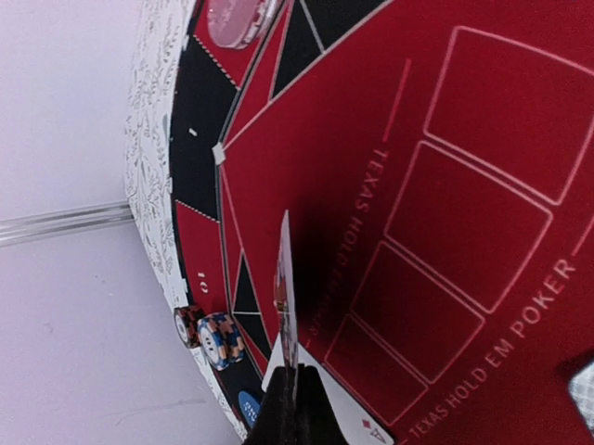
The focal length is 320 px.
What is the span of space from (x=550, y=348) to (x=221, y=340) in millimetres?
186

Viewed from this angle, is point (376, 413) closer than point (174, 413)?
Yes

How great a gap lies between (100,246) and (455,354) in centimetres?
54.6

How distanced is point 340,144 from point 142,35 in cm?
36.7

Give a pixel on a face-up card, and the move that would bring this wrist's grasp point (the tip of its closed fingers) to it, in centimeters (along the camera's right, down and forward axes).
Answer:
(371, 425), offset (3.5, 4.3, 2.7)

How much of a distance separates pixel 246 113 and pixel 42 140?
414 mm

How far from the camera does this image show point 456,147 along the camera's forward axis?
8.1 cm

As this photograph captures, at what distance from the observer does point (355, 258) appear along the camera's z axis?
11.8 centimetres

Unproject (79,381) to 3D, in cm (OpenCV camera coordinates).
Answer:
(-27.6, 20.9, 30.4)

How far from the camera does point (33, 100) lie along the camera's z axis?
0.319m

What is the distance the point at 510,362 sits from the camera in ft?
0.240

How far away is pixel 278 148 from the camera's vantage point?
144 mm

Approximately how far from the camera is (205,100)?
0.197 meters

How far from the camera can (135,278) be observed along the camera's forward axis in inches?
17.90

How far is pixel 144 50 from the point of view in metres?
0.324

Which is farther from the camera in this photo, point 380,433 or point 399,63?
point 380,433

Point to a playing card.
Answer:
(286, 287)

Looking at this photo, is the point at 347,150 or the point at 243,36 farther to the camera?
the point at 243,36

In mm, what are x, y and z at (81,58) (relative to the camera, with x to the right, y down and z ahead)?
(-294, -220, 329)
